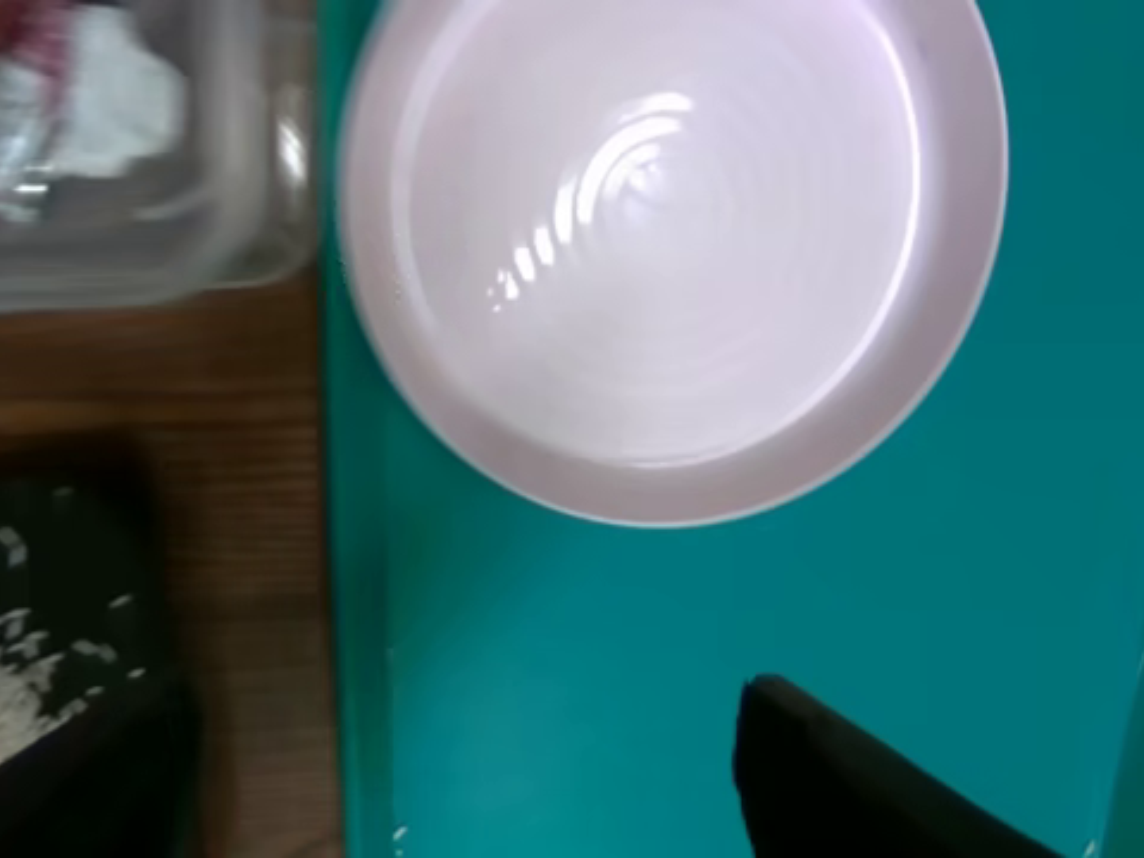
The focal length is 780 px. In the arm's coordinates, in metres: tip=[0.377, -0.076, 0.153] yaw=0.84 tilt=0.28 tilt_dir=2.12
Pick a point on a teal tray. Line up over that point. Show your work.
Teal tray: pixel (985, 594)
Spot straight below the gripper: (430, 450)
Offset right in the image ≈ 0.196 m
Offset up in the image ≈ -0.054 m
Image right, in the arm's axes = (cos(yaw), sin(yaw)) = (cos(0.84), sin(0.84)) = (0.667, 0.745)
Image up, in the arm's axes = (-sin(yaw), cos(yaw)) = (-0.745, 0.667)
Move = offset right × image right + offset up × image up = 0.196 × (0.667, 0.745) + (-0.054) × (-0.745, 0.667) = (0.171, 0.110) m
Target = tip + move = (0.377, -0.076) + (0.171, 0.110) = (0.548, 0.034) m
Distance to move = √(0.171² + 0.110²) = 0.203 m
Lined up already (within 0.02 m)? 0.203 ≥ 0.02, so no
